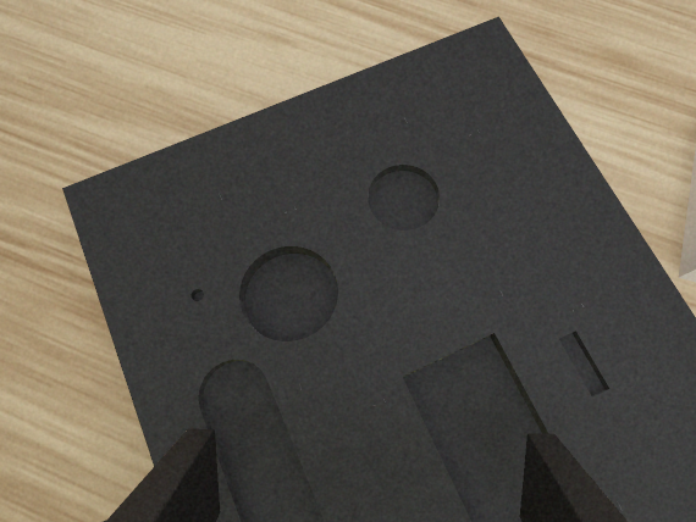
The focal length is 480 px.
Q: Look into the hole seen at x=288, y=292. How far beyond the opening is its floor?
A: 0.8 centimeters.
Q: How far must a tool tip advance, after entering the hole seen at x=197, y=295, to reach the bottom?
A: 0.3 centimeters.
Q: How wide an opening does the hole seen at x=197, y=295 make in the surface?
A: 0.4 centimeters.
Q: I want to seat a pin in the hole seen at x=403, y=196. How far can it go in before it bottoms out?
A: 0.5 centimeters.
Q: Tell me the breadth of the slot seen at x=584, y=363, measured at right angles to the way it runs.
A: 0.7 centimeters.
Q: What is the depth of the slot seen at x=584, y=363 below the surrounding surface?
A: 0.3 centimeters.
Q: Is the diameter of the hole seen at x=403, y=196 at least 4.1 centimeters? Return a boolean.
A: False
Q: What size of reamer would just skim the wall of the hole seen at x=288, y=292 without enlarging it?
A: 3.4 centimeters.
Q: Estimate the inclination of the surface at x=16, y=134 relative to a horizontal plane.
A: 0°.
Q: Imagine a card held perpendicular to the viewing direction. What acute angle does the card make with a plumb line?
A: 71°.
